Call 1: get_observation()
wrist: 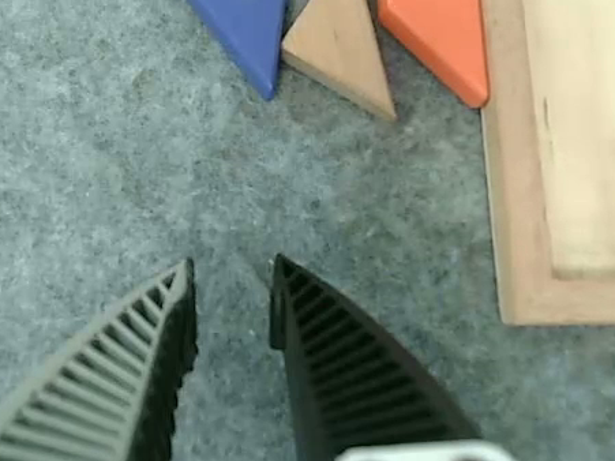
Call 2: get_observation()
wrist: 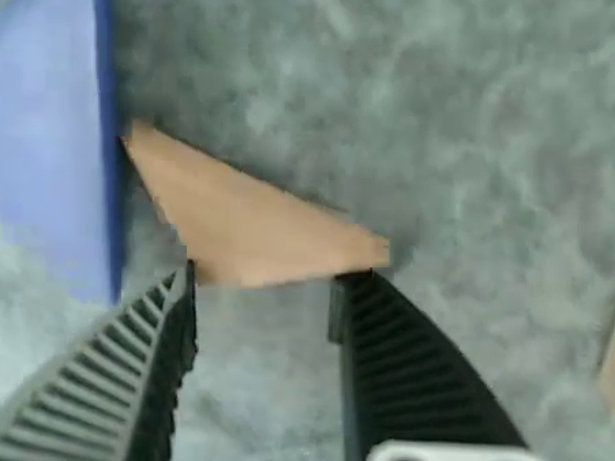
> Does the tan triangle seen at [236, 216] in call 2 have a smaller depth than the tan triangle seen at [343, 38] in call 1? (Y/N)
Y
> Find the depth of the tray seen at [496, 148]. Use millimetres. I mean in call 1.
158 mm
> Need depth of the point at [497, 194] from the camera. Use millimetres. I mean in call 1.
157 mm
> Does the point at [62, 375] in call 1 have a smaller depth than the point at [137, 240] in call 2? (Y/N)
Y
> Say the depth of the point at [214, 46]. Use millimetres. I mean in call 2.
100 mm
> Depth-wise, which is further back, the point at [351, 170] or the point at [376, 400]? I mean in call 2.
the point at [351, 170]
